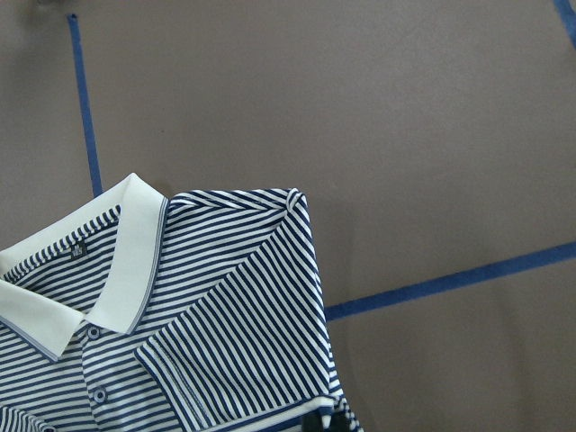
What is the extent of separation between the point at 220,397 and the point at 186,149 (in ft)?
0.656

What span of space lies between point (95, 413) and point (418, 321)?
25.6 centimetres

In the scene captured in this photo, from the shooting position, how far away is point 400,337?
0.285 meters

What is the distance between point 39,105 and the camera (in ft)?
1.333

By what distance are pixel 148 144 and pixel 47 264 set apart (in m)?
0.137

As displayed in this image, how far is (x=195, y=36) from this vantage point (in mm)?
375

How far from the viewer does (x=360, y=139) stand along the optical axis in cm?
32.0

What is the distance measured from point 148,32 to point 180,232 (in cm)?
19.7

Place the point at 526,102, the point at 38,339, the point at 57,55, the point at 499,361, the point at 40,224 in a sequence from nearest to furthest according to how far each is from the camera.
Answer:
the point at 499,361, the point at 526,102, the point at 38,339, the point at 40,224, the point at 57,55

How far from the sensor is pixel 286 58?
34.8cm

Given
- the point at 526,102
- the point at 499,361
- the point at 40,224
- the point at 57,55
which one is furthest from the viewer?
the point at 57,55

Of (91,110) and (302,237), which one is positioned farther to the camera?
(91,110)

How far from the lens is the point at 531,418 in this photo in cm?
25.7

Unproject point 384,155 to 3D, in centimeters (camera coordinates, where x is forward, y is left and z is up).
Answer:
(31.2, -7.2, 4.5)

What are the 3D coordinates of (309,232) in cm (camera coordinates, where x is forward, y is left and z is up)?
(29.5, -1.4, -1.3)

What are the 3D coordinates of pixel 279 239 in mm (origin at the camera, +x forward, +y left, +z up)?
(305, 7, -18)

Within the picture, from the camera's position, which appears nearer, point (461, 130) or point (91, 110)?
point (461, 130)

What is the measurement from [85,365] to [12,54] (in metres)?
0.327

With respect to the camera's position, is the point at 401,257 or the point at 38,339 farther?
the point at 38,339

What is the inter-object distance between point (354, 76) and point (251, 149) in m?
0.101

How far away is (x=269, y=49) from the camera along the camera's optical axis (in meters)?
0.353

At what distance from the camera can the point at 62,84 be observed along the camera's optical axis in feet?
1.326

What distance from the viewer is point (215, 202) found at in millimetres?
333
